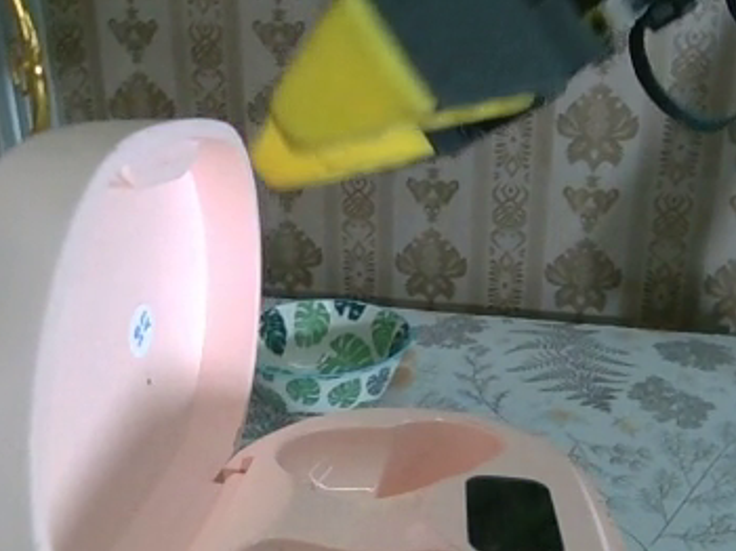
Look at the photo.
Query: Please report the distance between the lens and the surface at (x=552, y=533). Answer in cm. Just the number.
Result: 7.0
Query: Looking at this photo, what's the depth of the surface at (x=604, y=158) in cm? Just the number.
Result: 70.6
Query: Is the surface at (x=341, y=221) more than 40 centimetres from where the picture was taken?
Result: Yes.
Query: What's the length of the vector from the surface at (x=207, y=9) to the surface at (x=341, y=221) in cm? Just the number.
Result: 22.5
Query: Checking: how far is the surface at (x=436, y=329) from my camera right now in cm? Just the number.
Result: 69.3
